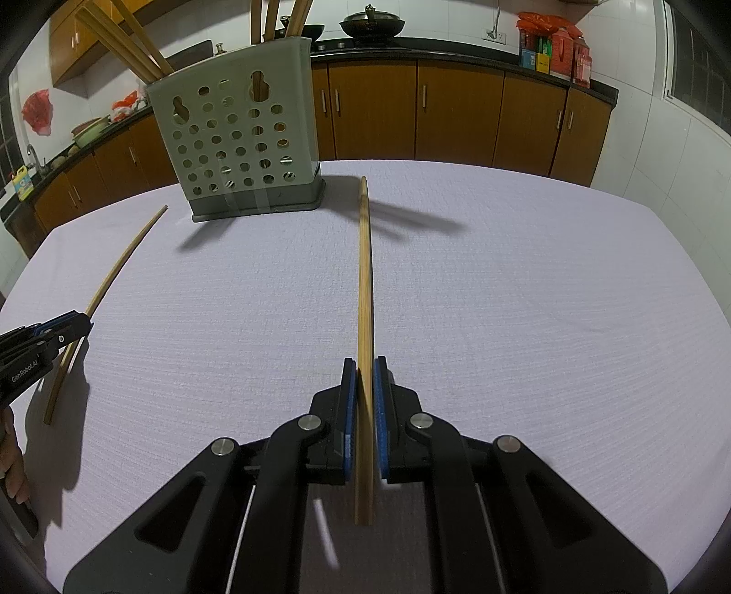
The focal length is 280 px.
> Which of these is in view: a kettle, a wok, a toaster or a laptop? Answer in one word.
Wok
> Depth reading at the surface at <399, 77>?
935 millimeters.
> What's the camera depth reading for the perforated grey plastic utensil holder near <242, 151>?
187 millimeters.
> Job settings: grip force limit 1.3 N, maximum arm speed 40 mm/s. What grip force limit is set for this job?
The grip force limit is 1.3 N.
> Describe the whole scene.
A dark gripper holds a thin wooden stick over a table with a pale cover, while another gripper on the left is at a second stick. A perforated grey-green holder with more sticks stands at the far side of the table. Behind it is a kitchen with brown wooden cabinets, a dark countertop and white tiled walls.
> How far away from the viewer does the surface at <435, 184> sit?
253 millimeters.
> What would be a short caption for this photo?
Robot gripper holding a chopstick
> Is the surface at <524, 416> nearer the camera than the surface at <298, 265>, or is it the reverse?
The surface at <524, 416>.
